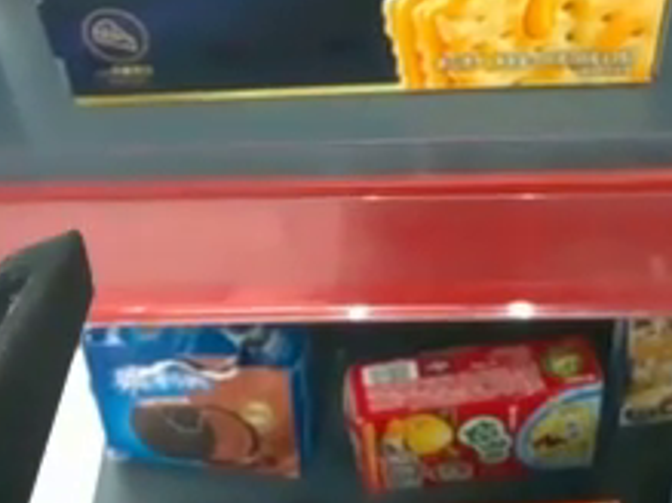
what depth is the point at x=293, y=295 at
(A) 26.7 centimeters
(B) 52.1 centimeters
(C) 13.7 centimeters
(A) 26.7 centimeters
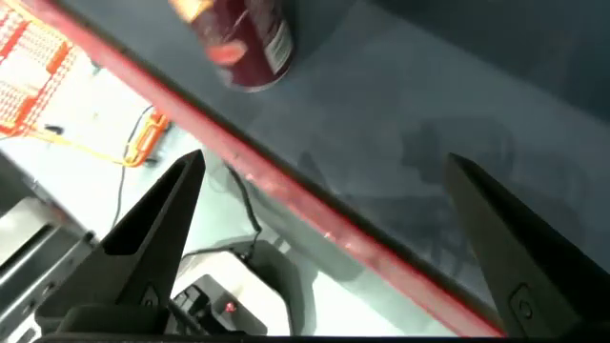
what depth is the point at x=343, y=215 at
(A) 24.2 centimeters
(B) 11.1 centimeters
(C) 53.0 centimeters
(A) 24.2 centimeters
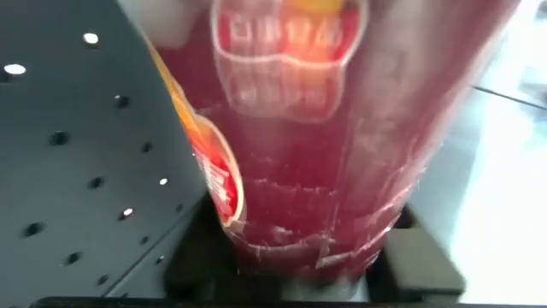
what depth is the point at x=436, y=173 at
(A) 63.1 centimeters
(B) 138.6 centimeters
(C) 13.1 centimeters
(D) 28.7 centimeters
(D) 28.7 centimeters
